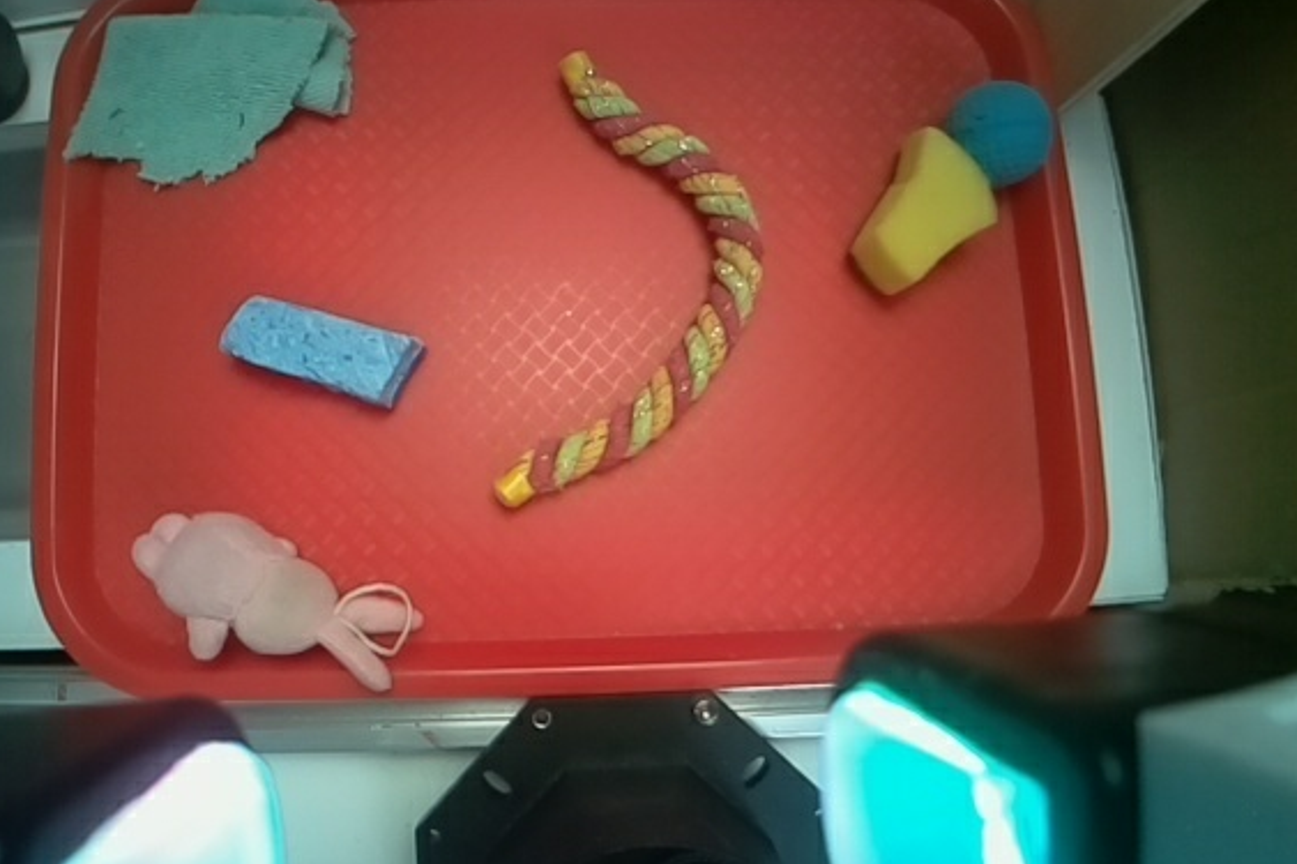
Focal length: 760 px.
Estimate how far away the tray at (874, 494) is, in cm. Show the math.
Real span: about 40.3 cm
Opposite edges: (38, 337), (1080, 291)
Span in the image = sqrt((1080 - 38)^2 + (337 - 291)^2) = 1043 px
Distance = focal length * real span / span in the image = 760 * 40.3 / 1043 = 29.4 cm
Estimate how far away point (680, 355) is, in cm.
28.3
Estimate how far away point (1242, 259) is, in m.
0.249
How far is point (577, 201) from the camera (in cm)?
29.6
